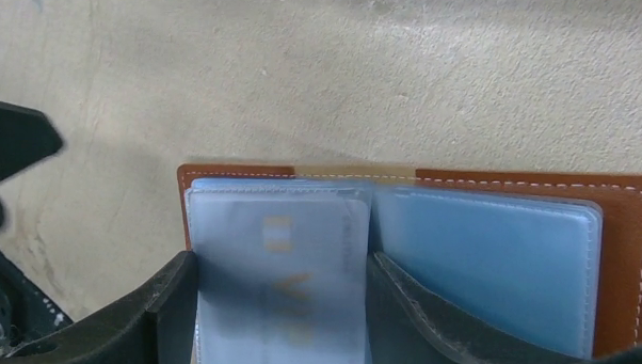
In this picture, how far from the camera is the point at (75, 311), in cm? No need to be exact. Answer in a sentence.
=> It's roughly 26cm from the lens.
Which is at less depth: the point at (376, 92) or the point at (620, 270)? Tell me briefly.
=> Closer: the point at (620, 270)
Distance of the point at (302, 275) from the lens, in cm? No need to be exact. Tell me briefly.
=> Maybe 14cm.
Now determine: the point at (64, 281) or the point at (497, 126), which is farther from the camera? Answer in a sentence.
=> It's the point at (64, 281).
